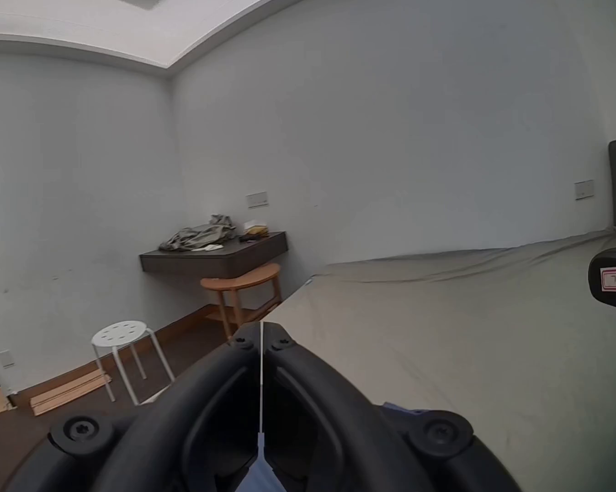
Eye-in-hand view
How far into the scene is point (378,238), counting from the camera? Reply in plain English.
Maybe 1.55 m.

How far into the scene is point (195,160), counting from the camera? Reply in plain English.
Maybe 1.97 m.

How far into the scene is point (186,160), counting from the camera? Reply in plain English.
Maybe 2.01 m.

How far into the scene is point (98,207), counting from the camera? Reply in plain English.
Maybe 1.38 m.

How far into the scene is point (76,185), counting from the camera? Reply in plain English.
Maybe 1.22 m.

